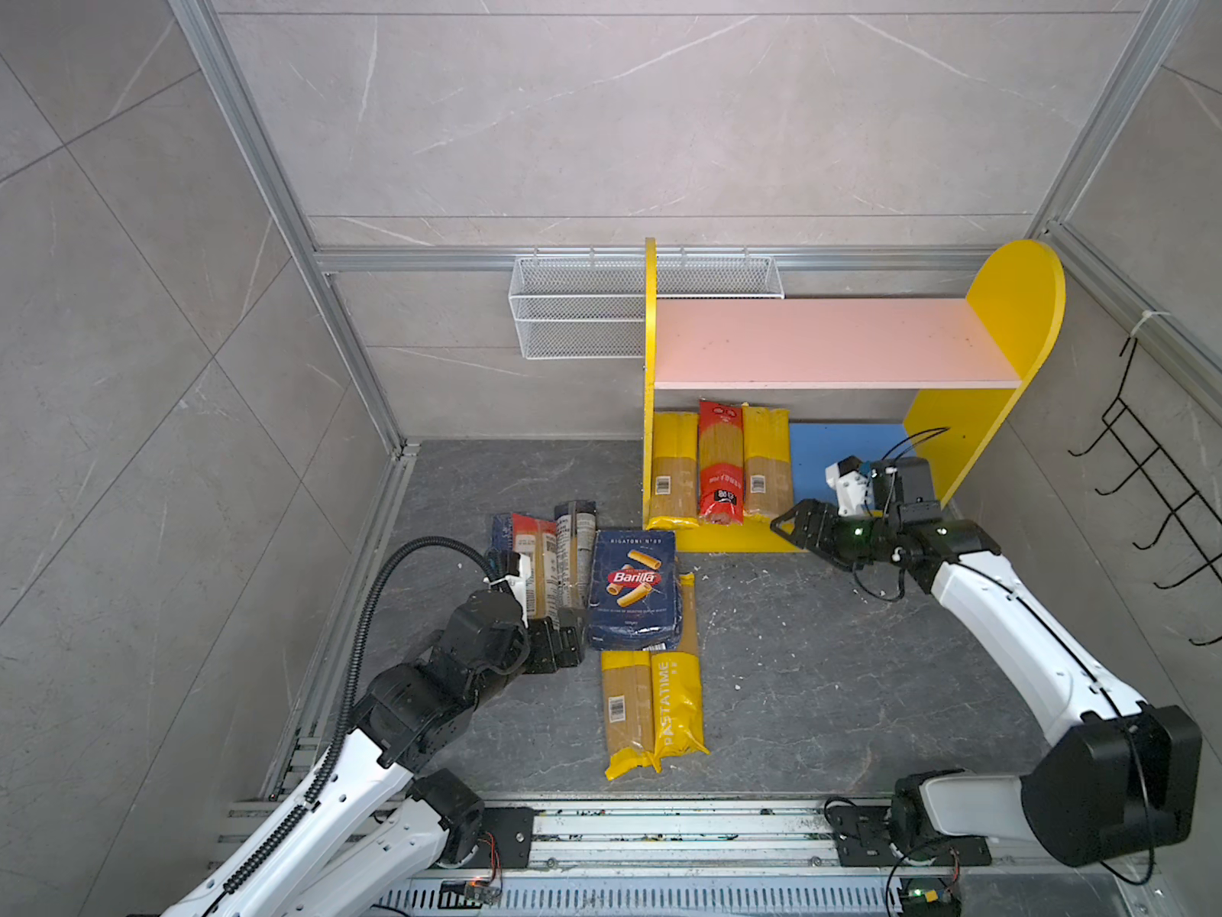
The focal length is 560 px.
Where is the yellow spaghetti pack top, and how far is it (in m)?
(674, 437), 1.000 m
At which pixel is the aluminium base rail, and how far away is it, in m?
(502, 856), 0.733 m
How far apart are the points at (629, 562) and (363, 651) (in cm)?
50.4
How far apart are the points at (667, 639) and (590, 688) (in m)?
0.148
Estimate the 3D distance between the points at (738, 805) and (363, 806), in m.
0.521
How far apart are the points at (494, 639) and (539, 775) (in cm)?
38.1
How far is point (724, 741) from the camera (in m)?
0.838
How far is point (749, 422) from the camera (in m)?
1.031
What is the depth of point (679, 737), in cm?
80.4
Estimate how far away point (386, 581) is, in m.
0.520
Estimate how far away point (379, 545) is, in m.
1.080
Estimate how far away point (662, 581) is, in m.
0.910
